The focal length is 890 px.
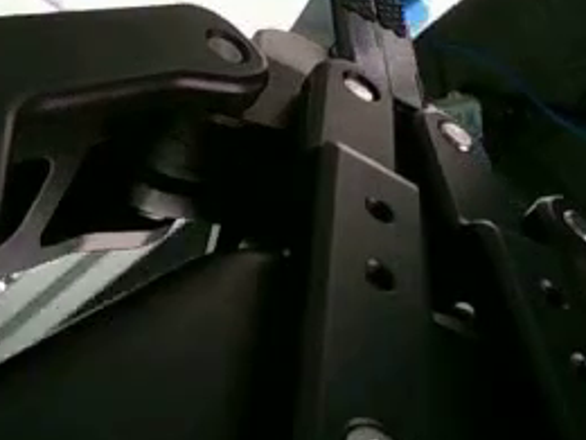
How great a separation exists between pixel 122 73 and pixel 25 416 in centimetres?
4.4

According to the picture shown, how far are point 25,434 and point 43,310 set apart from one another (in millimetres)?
458

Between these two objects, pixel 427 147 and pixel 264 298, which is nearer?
pixel 264 298

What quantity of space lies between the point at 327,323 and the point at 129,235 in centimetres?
4.0

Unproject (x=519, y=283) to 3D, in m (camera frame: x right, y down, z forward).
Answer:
(0.024, 0.006, 0.096)

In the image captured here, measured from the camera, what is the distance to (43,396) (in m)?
0.068

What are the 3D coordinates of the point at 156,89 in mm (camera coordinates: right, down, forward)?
(-16, -15, 101)

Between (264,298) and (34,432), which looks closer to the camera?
(34,432)

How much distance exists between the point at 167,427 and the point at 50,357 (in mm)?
11

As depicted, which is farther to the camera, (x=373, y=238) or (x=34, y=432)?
(x=373, y=238)

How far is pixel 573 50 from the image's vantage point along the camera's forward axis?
4.344 ft

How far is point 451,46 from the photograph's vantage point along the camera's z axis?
1339 millimetres

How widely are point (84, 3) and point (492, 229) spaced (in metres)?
0.310

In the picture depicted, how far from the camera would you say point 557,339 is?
3.54 inches

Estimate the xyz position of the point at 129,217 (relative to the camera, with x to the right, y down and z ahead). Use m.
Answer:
(-0.020, 0.000, 0.109)

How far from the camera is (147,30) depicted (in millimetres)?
107

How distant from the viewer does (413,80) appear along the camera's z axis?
0.140 metres

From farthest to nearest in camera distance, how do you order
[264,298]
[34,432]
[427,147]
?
[427,147] → [264,298] → [34,432]

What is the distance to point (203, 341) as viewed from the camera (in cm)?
8.0

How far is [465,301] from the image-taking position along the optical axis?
0.103m

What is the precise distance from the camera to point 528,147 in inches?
56.75

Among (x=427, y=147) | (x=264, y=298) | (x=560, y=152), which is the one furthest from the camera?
(x=560, y=152)
